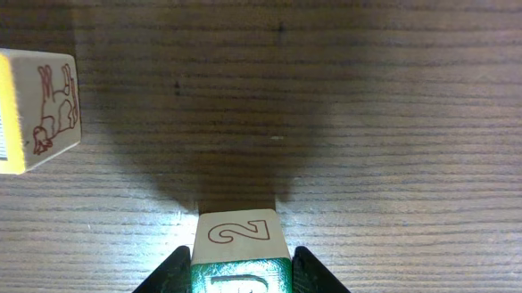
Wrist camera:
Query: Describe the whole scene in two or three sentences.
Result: A black gripper at the bottom edge holds or closes around a block with a 2 marked on its pale wooden face and a green side. Another block, with a rabbit-like animal drawn on one face and a yellow-edged side, sits at the left edge. Both are seen against a brown wood-grain surface.
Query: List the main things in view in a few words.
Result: Two blocks, black gripper fingers, wooden surface
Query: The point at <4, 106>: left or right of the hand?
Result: left
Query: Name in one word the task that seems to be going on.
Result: Grasping
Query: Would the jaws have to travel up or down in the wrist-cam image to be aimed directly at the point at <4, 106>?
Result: up
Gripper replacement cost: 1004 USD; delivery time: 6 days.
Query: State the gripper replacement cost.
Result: The gripper replacement cost is 1004 USD.
